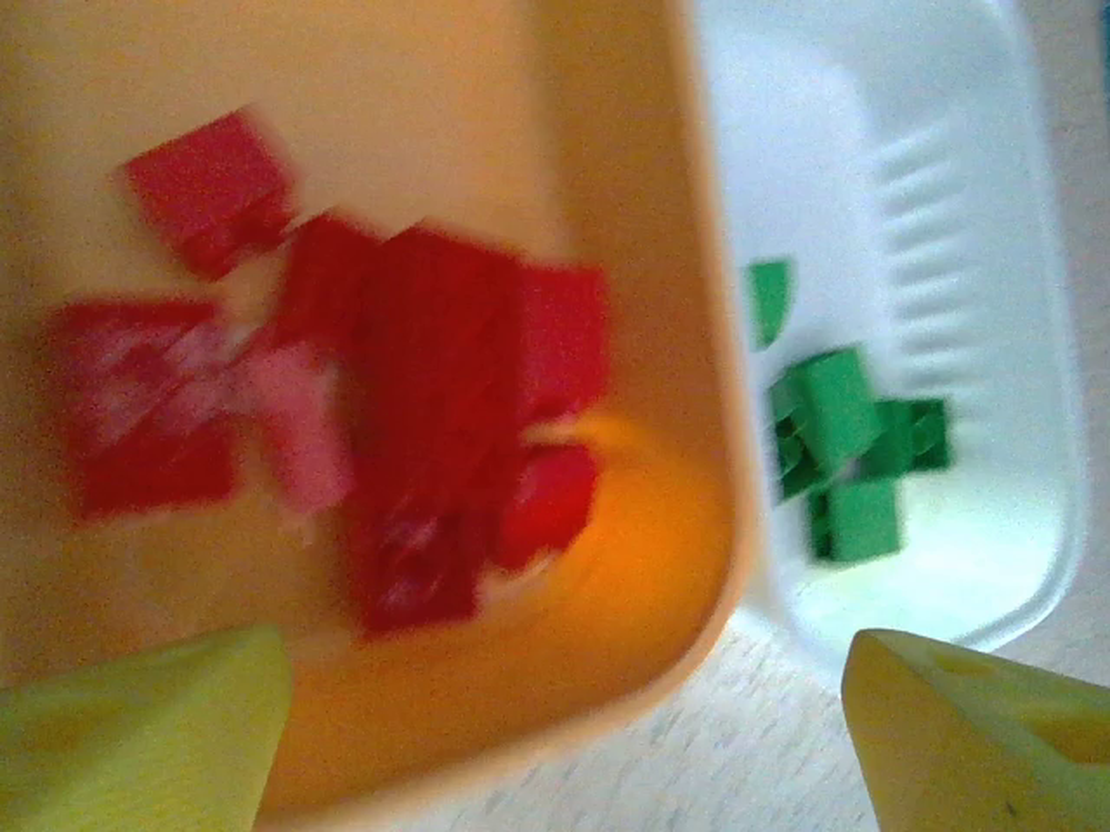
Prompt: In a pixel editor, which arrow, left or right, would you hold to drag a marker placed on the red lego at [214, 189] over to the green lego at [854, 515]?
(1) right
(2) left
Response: (1)

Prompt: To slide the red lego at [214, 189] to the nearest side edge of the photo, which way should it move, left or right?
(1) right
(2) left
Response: (2)

